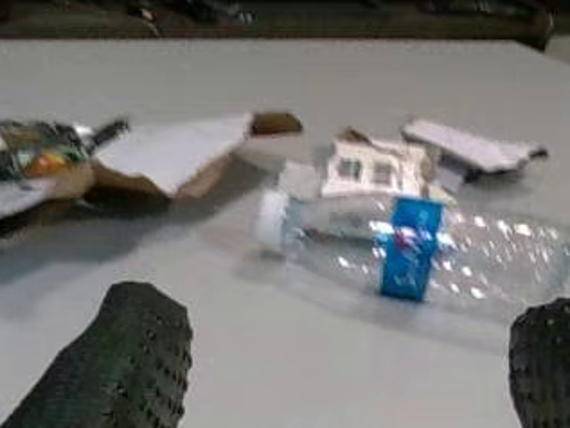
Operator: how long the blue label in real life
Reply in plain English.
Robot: The actual length of the blue label is close to 4.9 centimeters.
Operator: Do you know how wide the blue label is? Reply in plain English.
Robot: The blue label measures 2.5 centimeters across.
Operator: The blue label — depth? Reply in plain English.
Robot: The range from the camera to the blue label is 34.1 centimeters.
